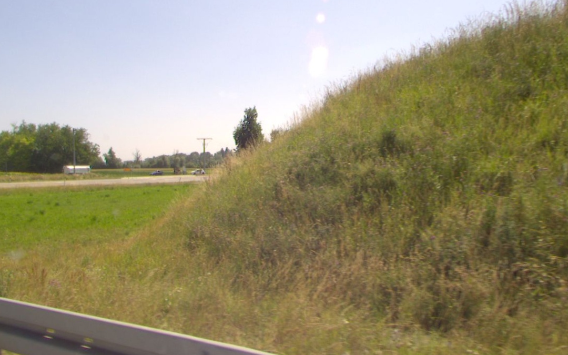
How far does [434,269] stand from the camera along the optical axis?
24.7 feet

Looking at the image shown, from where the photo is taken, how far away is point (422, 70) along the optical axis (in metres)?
13.8

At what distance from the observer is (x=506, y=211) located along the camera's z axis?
23.0 feet

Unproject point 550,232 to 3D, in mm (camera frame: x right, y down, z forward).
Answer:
(3614, 717, 7043)

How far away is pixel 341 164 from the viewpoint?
11.4 metres

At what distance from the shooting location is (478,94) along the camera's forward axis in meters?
11.1

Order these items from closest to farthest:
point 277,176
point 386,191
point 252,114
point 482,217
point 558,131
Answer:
1. point 482,217
2. point 558,131
3. point 386,191
4. point 277,176
5. point 252,114

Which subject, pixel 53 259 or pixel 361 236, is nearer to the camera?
pixel 361 236

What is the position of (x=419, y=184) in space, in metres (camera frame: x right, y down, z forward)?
(2.45, 0.12, 9.38)

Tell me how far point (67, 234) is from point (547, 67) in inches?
997

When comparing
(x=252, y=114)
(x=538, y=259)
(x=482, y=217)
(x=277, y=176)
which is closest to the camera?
(x=538, y=259)

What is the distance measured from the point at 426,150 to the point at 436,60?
15.4ft

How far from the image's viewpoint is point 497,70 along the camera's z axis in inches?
453

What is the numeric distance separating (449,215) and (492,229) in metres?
0.66

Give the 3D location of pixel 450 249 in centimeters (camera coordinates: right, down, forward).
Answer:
(232, 95, 720)

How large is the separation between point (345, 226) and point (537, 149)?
11.4 feet

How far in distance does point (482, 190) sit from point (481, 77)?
163 inches

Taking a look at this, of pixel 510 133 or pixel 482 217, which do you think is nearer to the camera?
pixel 482 217

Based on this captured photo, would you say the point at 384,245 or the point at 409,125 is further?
the point at 409,125

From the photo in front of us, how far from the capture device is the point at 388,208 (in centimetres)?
902

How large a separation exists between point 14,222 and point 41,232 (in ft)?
19.4

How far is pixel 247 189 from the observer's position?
14.4 meters

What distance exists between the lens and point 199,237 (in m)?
13.3
